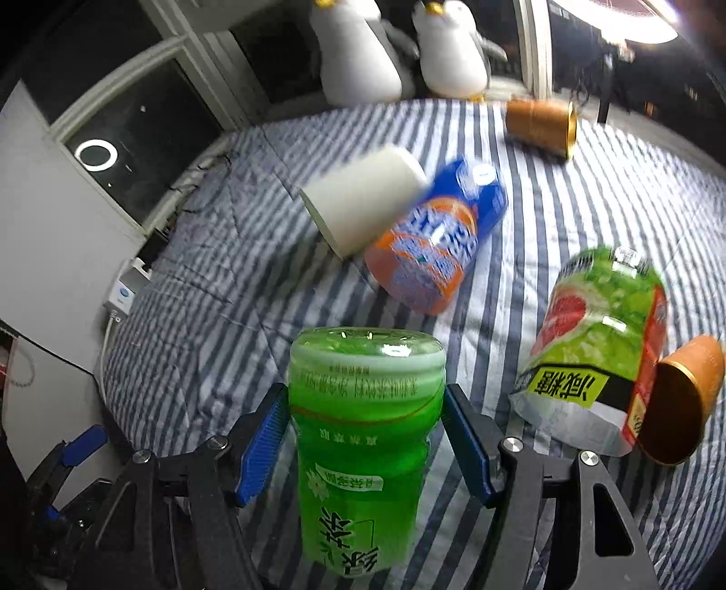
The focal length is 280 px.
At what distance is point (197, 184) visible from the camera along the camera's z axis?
48.0cm

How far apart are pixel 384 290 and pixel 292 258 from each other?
105 millimetres

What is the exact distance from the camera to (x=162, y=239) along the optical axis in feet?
1.295

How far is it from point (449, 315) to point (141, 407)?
0.358 metres

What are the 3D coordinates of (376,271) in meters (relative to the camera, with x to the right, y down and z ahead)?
(0.009, -0.030, 0.196)

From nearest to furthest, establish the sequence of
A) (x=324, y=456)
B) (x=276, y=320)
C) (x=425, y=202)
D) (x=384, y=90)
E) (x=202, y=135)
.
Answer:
(x=324, y=456)
(x=425, y=202)
(x=276, y=320)
(x=384, y=90)
(x=202, y=135)

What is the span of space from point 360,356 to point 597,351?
100mm

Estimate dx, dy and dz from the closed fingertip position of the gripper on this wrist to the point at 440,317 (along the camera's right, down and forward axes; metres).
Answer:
(0.054, -0.035, 0.068)

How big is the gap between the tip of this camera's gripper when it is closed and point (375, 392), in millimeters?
49

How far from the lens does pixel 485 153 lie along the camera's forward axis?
0.873 feet

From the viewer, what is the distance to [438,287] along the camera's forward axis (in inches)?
6.25

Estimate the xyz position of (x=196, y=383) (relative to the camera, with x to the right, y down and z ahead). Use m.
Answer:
(-0.166, 0.068, 0.237)

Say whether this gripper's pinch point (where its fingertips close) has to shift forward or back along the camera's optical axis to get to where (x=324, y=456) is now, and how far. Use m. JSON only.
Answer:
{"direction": "back", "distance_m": 0.042}

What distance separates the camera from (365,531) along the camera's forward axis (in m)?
0.087

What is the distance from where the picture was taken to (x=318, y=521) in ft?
0.298

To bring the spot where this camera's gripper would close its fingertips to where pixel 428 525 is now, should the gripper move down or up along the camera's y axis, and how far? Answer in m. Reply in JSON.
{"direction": "down", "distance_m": 0.094}

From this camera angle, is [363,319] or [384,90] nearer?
[363,319]

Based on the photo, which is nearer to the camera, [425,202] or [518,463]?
[518,463]

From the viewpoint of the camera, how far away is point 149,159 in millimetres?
423

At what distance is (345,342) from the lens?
9.0cm

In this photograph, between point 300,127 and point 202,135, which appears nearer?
point 300,127

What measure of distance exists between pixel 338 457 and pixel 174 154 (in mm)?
745

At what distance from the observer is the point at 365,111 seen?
38.5 cm

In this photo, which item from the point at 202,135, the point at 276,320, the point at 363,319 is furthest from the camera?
the point at 202,135

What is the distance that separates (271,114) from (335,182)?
61.0 centimetres

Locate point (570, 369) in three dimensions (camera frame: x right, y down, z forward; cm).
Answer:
(8.8, 2.3, 9.4)
